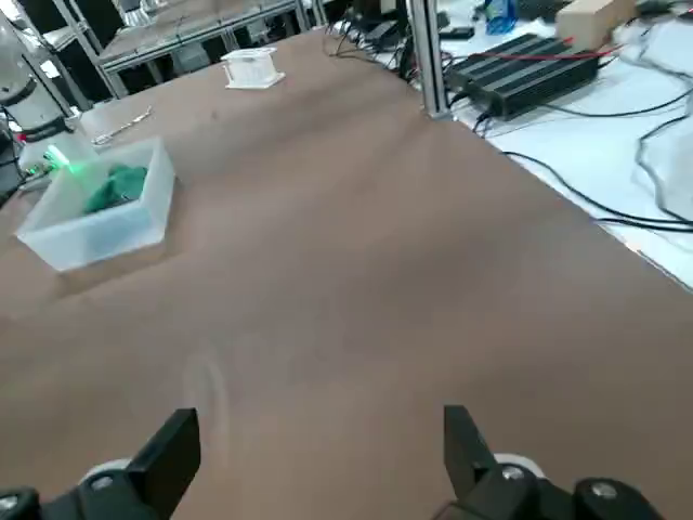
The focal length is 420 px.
Q: From this vantage point, how far off is pixel (299, 243)? Report lengths in centimetres. Roughly is fine.
A: 72
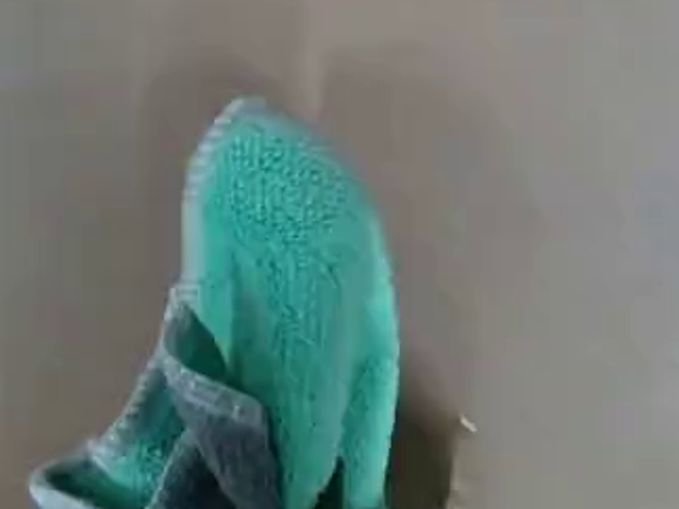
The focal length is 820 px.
Q: From this vantage point, how far off is pixel (238, 415)? Report lengths in centimetres. Roughly is fine.
A: 12
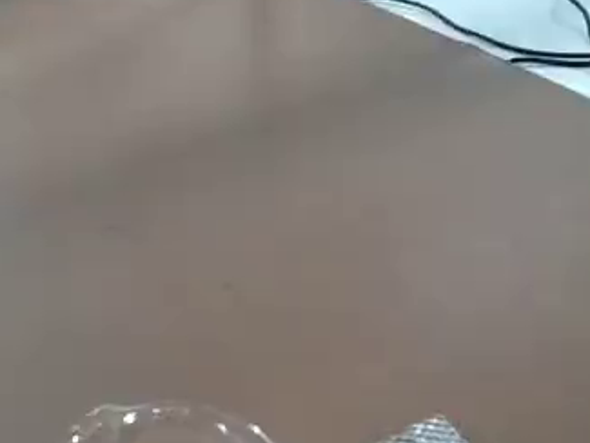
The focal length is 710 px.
Q: From this vantage point, how far off is pixel (200, 207)? Report lengths in centimetres. Roughly is fine.
A: 51
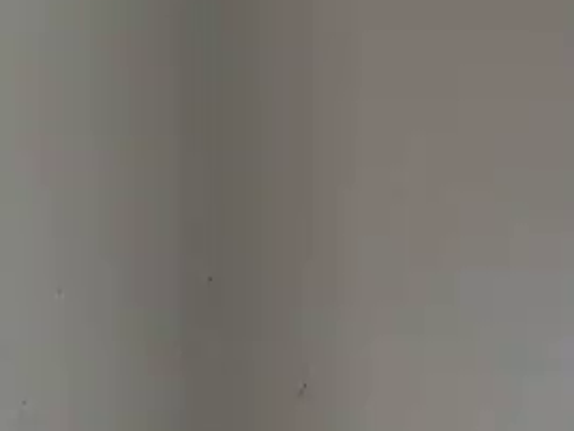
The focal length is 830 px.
Q: From this vantage point, how far off is pixel (369, 48)? Report lengths in centimetres. Roughly is fine.
A: 59
